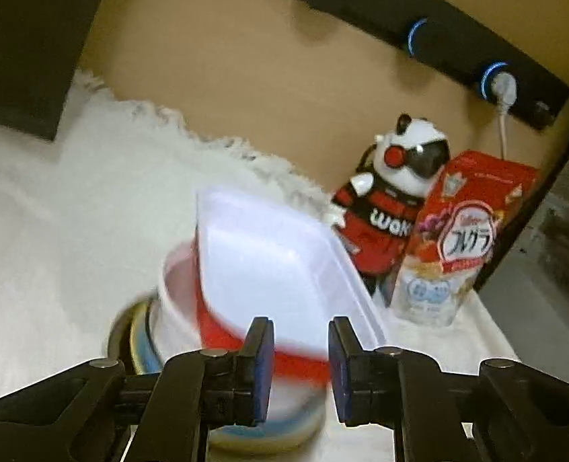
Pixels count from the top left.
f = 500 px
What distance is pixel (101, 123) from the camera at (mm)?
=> 557 millimeters
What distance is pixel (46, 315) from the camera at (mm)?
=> 403 millimeters
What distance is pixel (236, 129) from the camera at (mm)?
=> 651 millimeters
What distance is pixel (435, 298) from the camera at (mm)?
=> 641 millimeters
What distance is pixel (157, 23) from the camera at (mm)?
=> 562 millimeters
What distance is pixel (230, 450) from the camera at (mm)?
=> 308 millimeters
